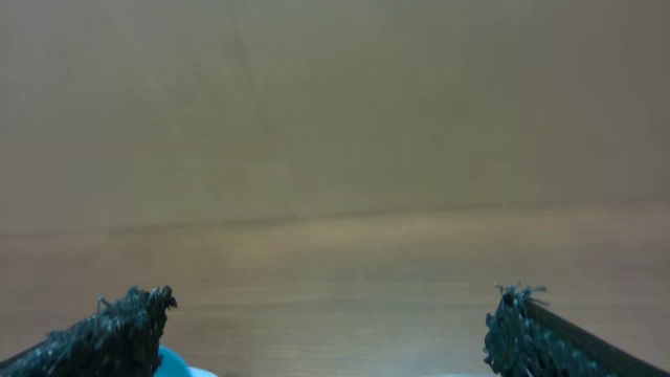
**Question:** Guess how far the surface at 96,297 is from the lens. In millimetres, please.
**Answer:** 548 millimetres from the camera.

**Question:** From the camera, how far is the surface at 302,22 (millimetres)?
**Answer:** 393 millimetres or so.

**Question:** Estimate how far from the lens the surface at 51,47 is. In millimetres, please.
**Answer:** Its depth is about 439 millimetres.

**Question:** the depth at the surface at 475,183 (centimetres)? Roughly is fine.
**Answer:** About 50 centimetres from the camera.

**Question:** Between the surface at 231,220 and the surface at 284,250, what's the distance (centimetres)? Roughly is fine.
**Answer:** Estimated: 12 centimetres.

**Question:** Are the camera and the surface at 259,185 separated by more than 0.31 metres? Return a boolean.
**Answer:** true

